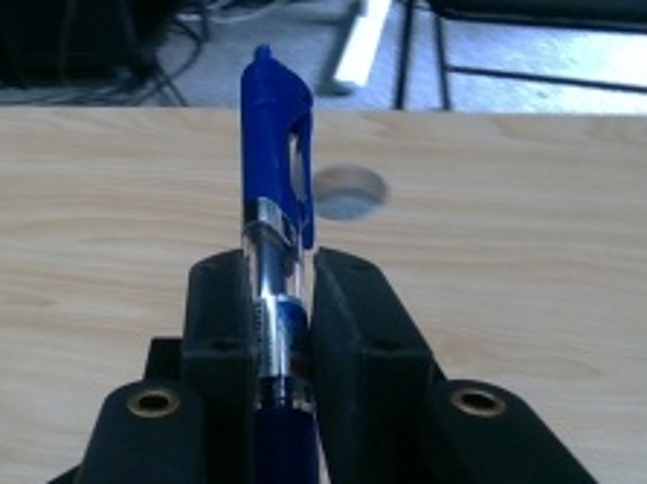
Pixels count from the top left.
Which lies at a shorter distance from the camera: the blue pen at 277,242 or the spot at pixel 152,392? The spot at pixel 152,392
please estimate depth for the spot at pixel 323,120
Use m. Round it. About 0.43 m
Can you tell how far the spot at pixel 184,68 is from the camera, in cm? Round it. About 167 cm
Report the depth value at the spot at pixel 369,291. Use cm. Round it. About 9 cm
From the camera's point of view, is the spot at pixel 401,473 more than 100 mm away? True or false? False
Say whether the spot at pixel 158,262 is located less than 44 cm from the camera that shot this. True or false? True
